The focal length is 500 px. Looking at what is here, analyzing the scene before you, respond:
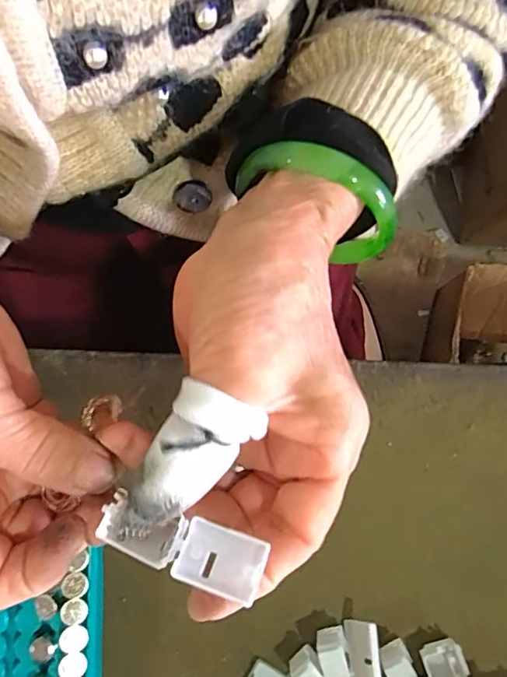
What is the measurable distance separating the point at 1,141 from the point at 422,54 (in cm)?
18.6

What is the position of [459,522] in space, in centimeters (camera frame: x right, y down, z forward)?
(10.5, 9.4, 25.3)

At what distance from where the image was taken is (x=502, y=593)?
0.249m

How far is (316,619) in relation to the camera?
247 mm

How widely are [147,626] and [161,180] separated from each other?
0.236m

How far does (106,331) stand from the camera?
347 millimetres

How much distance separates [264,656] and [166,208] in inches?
9.59

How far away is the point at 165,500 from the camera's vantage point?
15.6cm

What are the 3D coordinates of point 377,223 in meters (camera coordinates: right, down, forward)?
(0.054, -0.050, 0.215)

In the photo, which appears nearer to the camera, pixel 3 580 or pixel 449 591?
pixel 3 580

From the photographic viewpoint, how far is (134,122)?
0.222 meters

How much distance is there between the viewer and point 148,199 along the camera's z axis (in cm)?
28.5

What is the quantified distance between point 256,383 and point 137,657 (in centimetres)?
18.1

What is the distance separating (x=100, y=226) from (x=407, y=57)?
7.22 inches

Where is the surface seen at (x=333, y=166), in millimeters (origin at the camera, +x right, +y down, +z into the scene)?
(32, -69, 198)

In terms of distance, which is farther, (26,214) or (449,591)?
(449,591)

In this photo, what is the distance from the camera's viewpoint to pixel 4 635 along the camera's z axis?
0.755 ft

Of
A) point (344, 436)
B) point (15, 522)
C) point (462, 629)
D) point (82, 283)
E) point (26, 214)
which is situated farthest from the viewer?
point (82, 283)

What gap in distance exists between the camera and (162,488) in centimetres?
15.3

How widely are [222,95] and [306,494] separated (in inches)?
7.24

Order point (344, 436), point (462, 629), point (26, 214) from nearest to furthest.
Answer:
point (344, 436), point (26, 214), point (462, 629)

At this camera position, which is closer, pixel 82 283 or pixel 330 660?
pixel 330 660

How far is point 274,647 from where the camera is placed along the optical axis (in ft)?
0.803
